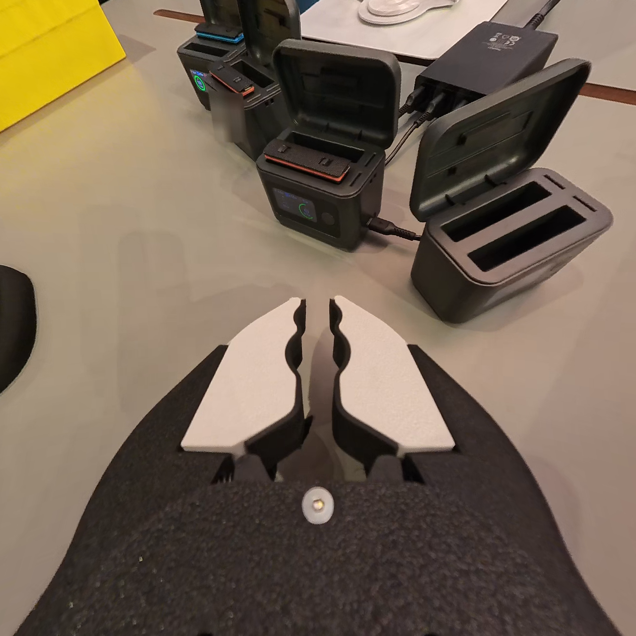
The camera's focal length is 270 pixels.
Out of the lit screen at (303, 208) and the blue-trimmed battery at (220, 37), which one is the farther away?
The blue-trimmed battery.
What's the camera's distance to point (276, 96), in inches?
8.1 in.
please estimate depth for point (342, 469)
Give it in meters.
0.138 m.
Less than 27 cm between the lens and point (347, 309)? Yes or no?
Yes.
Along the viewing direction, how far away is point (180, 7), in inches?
17.0 in.
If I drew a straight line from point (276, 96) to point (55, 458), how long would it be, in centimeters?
28.8 cm.
